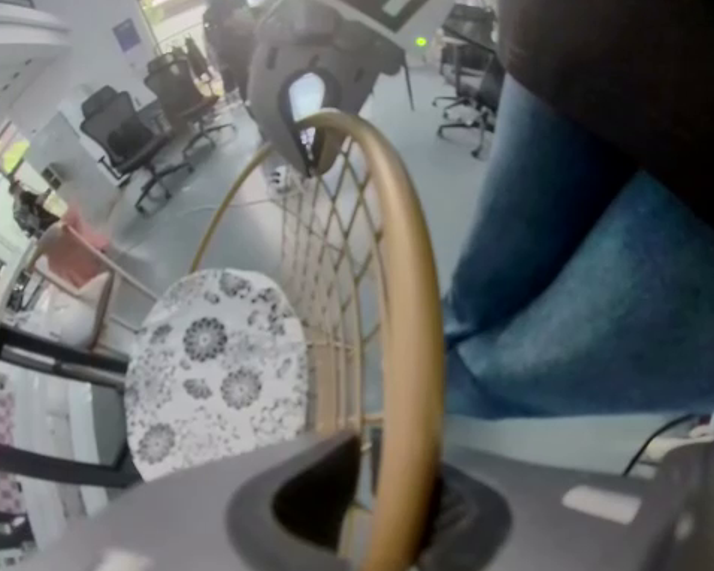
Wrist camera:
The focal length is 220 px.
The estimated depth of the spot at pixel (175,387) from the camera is 348 mm.
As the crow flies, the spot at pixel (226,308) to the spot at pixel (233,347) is 79 mm.
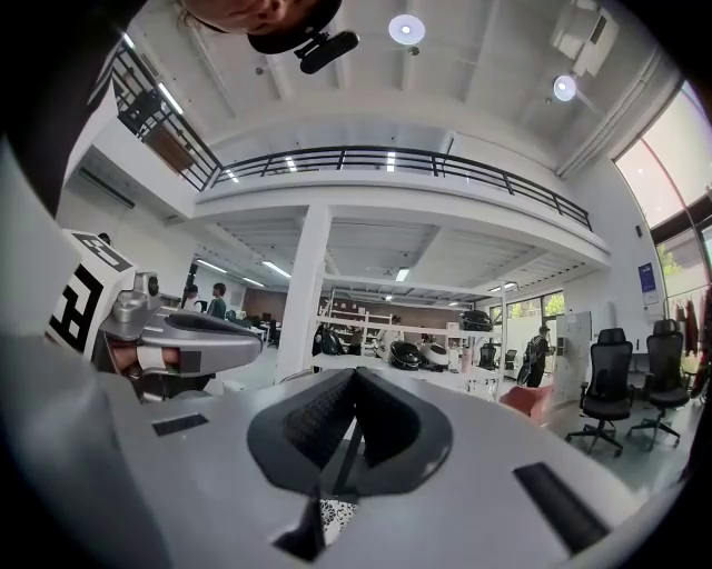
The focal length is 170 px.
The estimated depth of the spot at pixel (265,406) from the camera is 55 mm.
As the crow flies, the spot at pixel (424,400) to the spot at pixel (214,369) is 147 mm.
